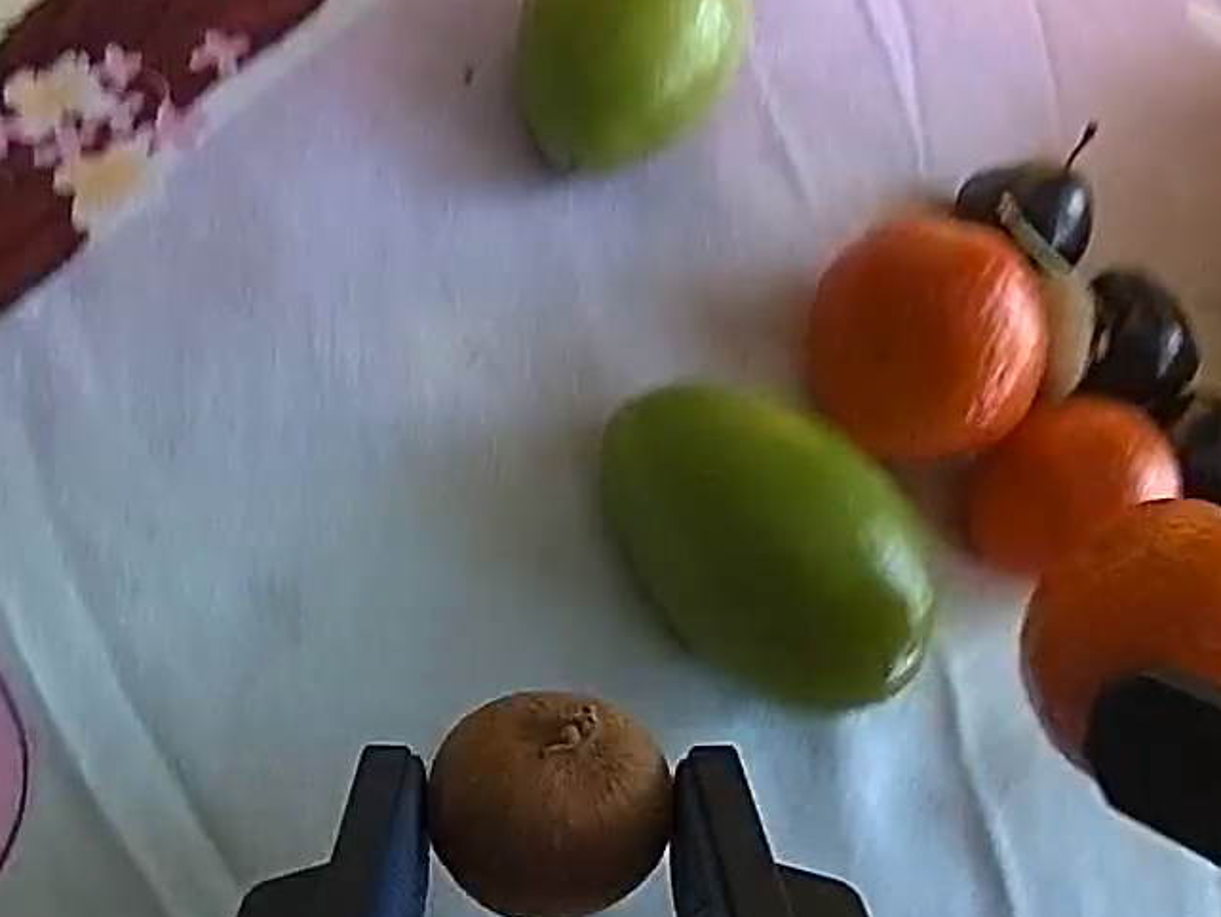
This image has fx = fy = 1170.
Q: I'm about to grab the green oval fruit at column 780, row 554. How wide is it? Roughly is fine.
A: 4 centimeters.
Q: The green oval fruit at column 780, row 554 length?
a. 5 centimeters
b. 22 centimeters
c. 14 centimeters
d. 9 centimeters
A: a. 5 centimeters
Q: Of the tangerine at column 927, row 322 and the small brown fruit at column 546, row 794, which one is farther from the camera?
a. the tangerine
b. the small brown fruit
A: a. the tangerine
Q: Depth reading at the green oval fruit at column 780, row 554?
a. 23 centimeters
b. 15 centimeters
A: b. 15 centimeters
